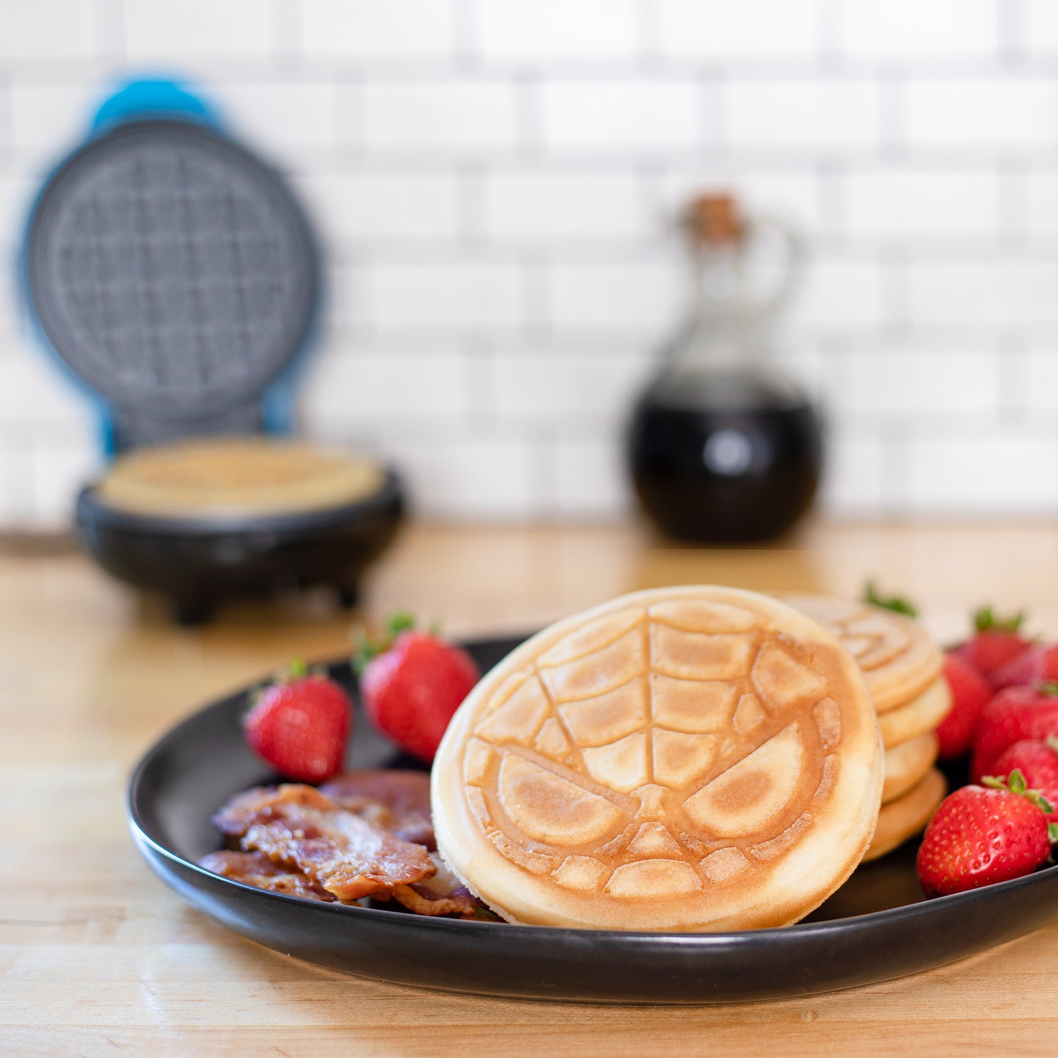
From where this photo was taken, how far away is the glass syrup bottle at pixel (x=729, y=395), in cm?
82 centimetres

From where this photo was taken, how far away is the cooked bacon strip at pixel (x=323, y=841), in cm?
50 centimetres

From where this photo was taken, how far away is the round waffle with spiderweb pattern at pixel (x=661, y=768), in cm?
48 centimetres

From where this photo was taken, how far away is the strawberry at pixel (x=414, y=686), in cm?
58 centimetres

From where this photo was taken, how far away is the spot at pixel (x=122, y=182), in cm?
86 centimetres

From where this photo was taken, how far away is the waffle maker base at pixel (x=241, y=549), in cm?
71 centimetres

